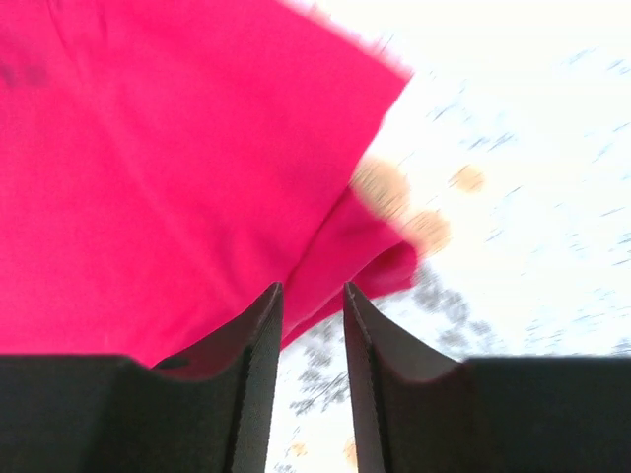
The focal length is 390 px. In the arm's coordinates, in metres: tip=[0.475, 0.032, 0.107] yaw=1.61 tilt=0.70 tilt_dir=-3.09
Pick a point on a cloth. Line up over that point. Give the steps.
Cloth: pixel (184, 142)
Where the gripper would land: (315, 251)
Error right in the picture ≈ -0.076 m
Error up in the picture ≈ 0.062 m
Picture right, in the arm's axes = (cos(yaw), sin(yaw)) = (cos(1.61), sin(1.61)) = (-0.039, 0.999)
Picture up, in the arm's axes = (-sin(yaw), cos(yaw)) = (-0.999, -0.039)
Move = error right × picture right + error up × picture up = -0.076 × (-0.039, 0.999) + 0.062 × (-0.999, -0.039) = (-0.059, -0.078) m
Target = tip + move = (0.475, 0.032) + (-0.059, -0.078) = (0.416, -0.046) m
Distance to move = √((-0.059)² + (-0.078)²) = 0.098 m
Lined up before moving (within 0.02 m)? 0.098 ≥ 0.02, so no
